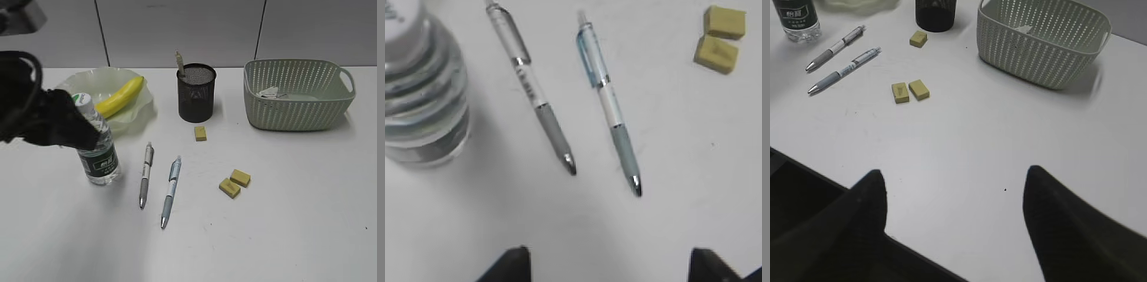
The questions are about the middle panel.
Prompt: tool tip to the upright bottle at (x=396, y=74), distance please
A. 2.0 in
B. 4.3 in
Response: B. 4.3 in

